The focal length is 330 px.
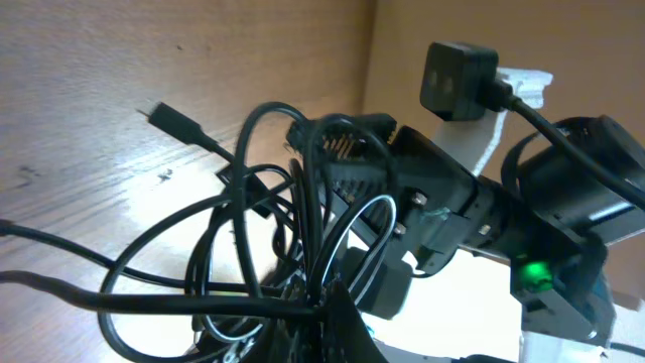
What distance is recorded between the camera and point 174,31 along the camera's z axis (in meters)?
0.299

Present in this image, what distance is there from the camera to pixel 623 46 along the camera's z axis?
24.98 inches

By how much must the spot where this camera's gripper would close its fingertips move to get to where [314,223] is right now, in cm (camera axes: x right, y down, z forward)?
(-0.2, -2.0, 1.1)

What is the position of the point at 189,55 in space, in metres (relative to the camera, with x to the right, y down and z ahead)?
(-0.132, -0.125, 0.323)

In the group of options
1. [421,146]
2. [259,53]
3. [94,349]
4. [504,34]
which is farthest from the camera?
[504,34]

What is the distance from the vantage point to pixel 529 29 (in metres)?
0.686

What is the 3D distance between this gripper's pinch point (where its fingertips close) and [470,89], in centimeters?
15.5

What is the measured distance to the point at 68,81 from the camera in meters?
0.232

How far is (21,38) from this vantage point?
20.3cm

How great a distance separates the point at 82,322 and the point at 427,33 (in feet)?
2.686

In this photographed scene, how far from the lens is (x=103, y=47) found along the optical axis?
24.7cm

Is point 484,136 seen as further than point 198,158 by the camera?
No

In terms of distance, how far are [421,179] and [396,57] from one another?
0.728 m

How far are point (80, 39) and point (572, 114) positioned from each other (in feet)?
2.836

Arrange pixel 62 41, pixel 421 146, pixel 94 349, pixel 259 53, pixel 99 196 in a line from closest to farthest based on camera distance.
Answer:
pixel 421 146, pixel 62 41, pixel 99 196, pixel 94 349, pixel 259 53

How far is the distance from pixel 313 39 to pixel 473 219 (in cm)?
44.4

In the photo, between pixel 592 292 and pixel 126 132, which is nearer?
pixel 592 292

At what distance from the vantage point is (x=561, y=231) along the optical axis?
226 mm

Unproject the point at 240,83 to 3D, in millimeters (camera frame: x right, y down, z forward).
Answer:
(-102, -122, 403)

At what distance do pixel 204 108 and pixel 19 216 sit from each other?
187mm

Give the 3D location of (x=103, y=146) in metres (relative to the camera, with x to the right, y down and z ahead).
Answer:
(-0.182, -0.029, 0.268)

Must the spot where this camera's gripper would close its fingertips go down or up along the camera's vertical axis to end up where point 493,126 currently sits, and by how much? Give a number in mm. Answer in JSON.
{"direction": "up", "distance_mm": 68}

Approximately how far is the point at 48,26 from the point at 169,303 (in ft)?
0.756

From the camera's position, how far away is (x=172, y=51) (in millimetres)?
304

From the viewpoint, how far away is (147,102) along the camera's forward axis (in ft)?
0.965

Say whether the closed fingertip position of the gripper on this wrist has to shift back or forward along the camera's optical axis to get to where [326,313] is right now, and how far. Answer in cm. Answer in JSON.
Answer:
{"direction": "back", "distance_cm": 1.9}

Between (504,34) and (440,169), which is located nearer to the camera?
(440,169)
